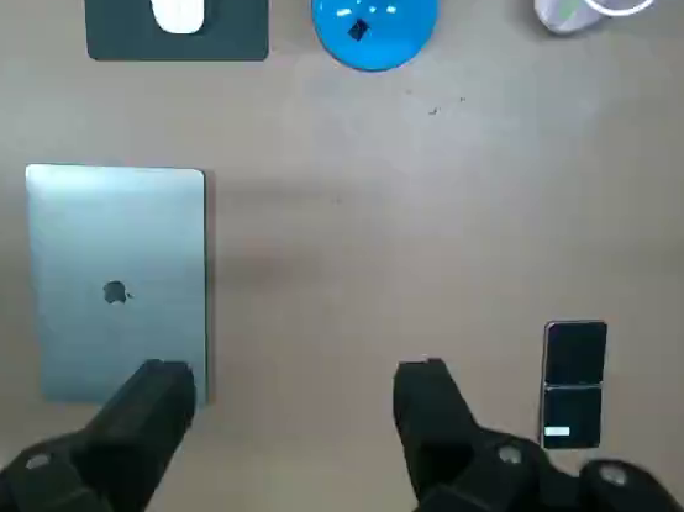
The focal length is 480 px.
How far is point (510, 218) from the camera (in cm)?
56.9
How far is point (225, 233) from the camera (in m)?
0.576
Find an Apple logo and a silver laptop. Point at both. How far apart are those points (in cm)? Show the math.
Apple logo: pixel (115, 293), depth ≈ 58.3 cm
Silver laptop: pixel (117, 233), depth ≈ 57.2 cm
Offset across the image ≈ 7.4 cm
Depth offset = 58.3 − 57.2 = 1.1 cm
Straight-line distance = √(offset across the image² + depth offset²) = √(7.4² + 1.1²) = 7.5 cm
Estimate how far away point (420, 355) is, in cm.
59.7
